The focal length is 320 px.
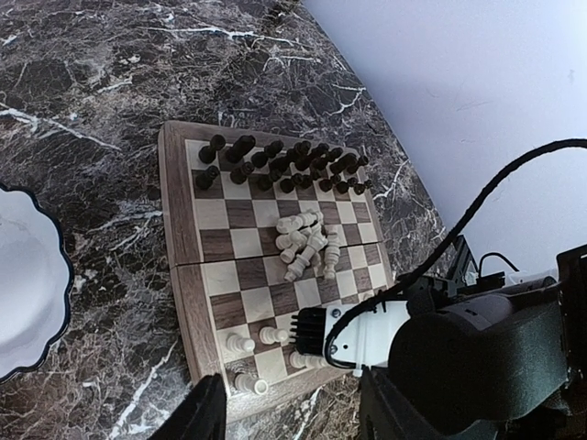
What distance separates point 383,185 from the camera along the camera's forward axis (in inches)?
20.52

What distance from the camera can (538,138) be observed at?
477 millimetres

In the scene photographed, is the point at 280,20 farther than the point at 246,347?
Yes

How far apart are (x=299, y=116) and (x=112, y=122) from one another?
263 mm

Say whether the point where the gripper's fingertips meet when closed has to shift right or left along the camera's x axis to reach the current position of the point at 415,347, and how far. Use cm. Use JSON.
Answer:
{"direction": "right", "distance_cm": 5.5}

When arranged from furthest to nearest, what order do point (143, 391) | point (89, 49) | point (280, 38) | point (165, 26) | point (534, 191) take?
point (534, 191) → point (280, 38) → point (165, 26) → point (89, 49) → point (143, 391)

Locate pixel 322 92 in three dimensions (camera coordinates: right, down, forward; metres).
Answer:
(0.063, -0.220, 0.503)

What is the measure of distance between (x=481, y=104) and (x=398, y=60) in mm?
202

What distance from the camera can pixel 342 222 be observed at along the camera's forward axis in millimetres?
385

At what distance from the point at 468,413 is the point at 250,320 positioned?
20.8cm

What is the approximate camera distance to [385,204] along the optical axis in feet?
1.66

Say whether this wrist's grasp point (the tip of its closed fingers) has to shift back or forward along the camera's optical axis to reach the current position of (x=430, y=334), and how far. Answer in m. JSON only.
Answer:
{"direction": "forward", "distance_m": 0.025}

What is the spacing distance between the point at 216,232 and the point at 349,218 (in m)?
0.19

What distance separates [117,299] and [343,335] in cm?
18.2

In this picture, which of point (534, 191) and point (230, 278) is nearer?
point (230, 278)

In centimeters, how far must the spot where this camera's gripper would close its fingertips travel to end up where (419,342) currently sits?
6.3

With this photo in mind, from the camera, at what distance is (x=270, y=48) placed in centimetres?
46.1

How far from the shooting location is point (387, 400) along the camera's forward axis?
0.228ft

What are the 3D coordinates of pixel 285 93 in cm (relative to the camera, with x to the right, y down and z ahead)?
(0.0, -18.9, 44.3)

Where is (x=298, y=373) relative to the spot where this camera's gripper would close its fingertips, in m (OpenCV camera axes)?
(0.010, 0.094, 0.191)

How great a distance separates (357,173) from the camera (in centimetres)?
43.7

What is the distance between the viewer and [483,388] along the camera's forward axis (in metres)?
0.09

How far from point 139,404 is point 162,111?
0.29 meters

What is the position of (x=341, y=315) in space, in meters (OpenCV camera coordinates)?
(0.038, 0.064, 0.205)

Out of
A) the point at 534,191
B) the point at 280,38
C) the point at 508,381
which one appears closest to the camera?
the point at 508,381

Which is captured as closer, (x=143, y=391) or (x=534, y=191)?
(x=143, y=391)

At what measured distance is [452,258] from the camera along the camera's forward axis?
610 millimetres
